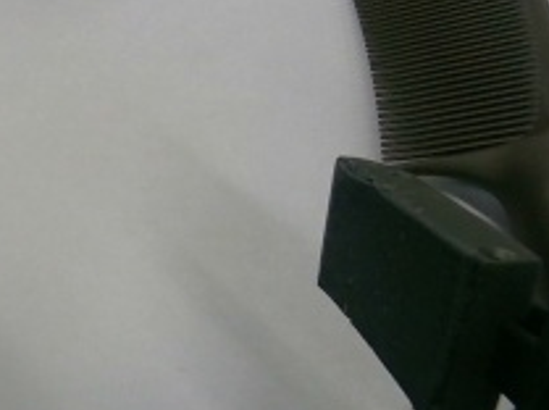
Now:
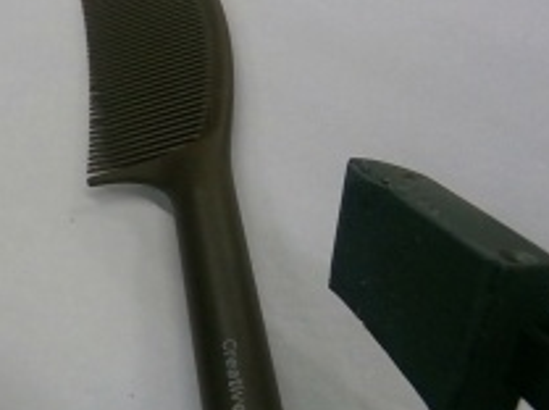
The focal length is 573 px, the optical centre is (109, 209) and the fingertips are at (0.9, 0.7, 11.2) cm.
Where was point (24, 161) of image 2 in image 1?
[294, 142]
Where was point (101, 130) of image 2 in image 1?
[395, 112]
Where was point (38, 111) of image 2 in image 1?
[304, 87]
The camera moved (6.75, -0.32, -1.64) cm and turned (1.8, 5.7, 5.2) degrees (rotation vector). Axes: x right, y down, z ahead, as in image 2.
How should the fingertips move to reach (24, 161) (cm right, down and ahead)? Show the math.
In image 1: (294, 142)
Lens distortion: small
Without the rotation = (294, 142) rotated by (-1.8, -5.7, -5.2) degrees = (227, 148)
Shift in x = 227 - 24 = 203 px
Pixels from centre = 227 - 109 = 118 px
Depth = (focal length · move right - pixels from centre · move ahead) / shift = (573 · 6.75 - 118 · (-1.64)) / 203 = (3867.75 - (-193.52)) / 203 = 4061.27 / 203 = 20.0 cm
Right of the camera = (x - centre x) · depth / focal length = (24 - 109) · 20.0 / 573 = -3.0 cm
Down from the camera = (y - centre y) · depth / focal length = (161 - 209) · 20.0 / 573 = -1.7 cm
Offset = (right, down, depth) - fingertips = (-3.0, -1.7, 20.0) - (0.9, 0.7, 11.2) = (-3.9, -2.4, 8.8) cm
Between the fingers? no
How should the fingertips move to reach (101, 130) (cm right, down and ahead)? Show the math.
In image 1: (395, 112)
Lens distortion: small
Without the rotation = (395, 112) rotated by (-1.8, -5.7, -5.2) degrees = (317, 112)
Shift in x = 317 - 101 = 216 px
Pixels from centre = 317 - 109 = 208 px
Depth = (focal length · move right - pixels from centre · move ahead) / shift = (573 · 6.75 - 208 · (-1.64)) / 216 = (3867.75 - (-341.12)) / 216 = 4208.87 / 216 = 19.5 cm
Right of the camera = (x - centre x) · depth / focal length = (101 - 109) · 19.5 / 573 = -0.3 cm
Down from the camera = (y - centre y) · depth / focal length = (130 - 209) · 19.5 / 573 = -2.7 cm
Offset = (right, down, depth) - fingertips = (-0.3, -2.7, 19.5) - (0.9, 0.7, 11.2) = (-1.2, -3.4, 8.3) cm
Between the fingers? no
